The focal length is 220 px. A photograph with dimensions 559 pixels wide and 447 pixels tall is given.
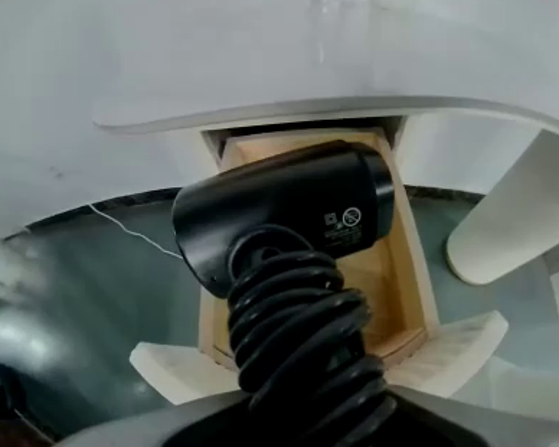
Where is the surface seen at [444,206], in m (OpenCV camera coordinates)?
(0.839, -0.128, 0.946)

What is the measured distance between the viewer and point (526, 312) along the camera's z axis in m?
0.564

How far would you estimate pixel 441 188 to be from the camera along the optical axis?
90.6 cm

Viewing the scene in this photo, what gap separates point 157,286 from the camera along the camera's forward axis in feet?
3.252

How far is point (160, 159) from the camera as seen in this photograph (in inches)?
35.23

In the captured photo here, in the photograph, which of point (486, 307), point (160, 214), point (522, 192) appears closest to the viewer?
point (522, 192)

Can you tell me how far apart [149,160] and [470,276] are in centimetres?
144.9

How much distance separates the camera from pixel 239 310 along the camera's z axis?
9.1 centimetres

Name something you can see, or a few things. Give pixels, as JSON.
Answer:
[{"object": "drawer", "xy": [407, 281]}, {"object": "black hair dryer", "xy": [288, 218]}]

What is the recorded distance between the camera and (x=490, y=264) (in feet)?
1.888

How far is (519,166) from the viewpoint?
0.420 metres

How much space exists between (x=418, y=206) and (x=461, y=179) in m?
0.251

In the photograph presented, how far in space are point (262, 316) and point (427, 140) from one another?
2.949 feet

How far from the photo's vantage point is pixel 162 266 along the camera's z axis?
1039 mm

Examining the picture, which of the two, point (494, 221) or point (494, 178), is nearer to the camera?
point (494, 221)

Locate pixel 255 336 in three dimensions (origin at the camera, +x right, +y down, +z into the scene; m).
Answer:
(-0.011, 0.044, 0.079)

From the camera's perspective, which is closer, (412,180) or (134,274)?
(412,180)

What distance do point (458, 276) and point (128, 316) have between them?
158.6 centimetres
